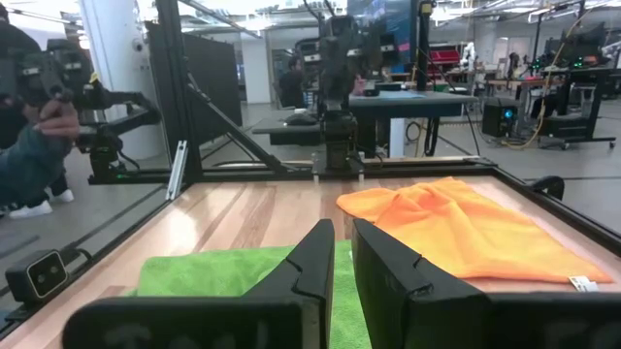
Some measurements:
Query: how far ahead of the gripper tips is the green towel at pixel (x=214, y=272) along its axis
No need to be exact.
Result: 23 cm
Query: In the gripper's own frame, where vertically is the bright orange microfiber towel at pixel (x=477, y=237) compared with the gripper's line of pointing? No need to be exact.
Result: down: 19 cm
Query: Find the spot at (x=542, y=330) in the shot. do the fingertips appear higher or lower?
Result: higher
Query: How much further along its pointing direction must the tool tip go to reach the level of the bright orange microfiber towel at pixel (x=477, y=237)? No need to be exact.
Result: 31 cm
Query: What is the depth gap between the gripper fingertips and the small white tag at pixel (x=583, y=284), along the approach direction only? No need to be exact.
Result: 20 cm
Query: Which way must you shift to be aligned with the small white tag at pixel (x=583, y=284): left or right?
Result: right
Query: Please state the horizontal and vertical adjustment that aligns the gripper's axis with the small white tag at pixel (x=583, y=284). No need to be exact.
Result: right: 31 cm, down: 19 cm
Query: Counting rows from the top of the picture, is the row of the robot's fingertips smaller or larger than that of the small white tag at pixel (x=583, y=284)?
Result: smaller
